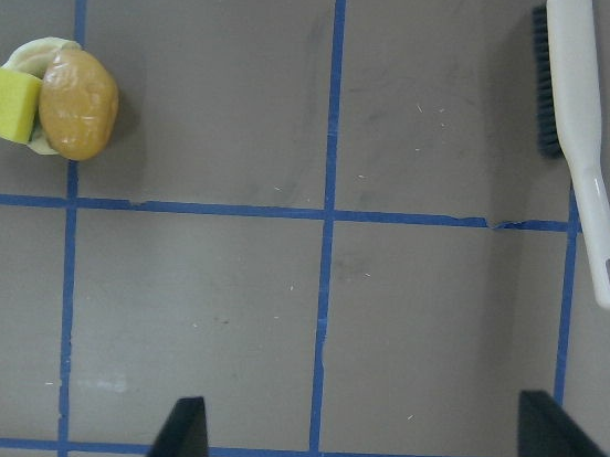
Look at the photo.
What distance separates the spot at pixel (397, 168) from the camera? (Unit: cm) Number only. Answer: 48.6
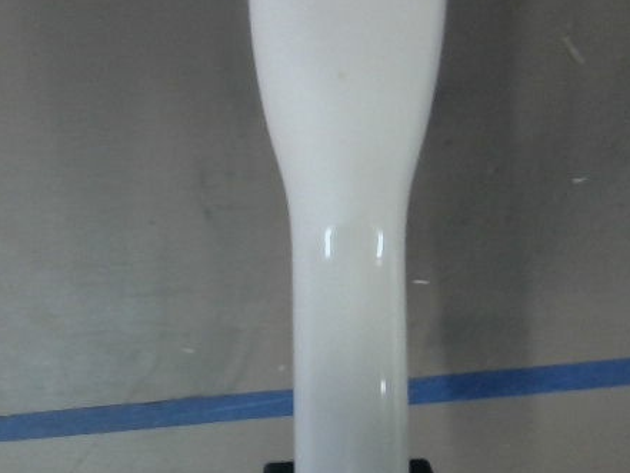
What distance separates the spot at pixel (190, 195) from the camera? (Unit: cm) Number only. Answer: 21.1
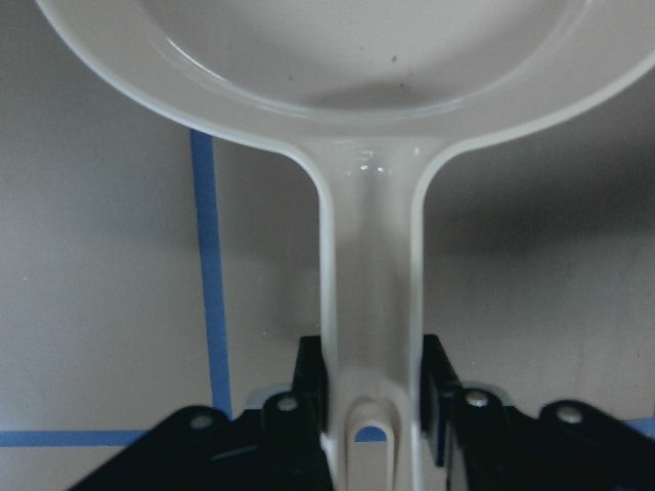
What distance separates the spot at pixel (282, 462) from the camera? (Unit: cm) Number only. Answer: 9.1
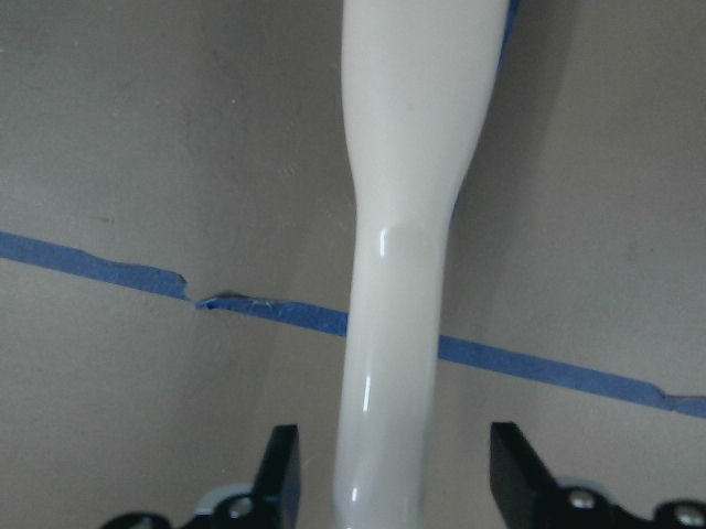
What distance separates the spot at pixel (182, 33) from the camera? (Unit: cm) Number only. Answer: 16.4
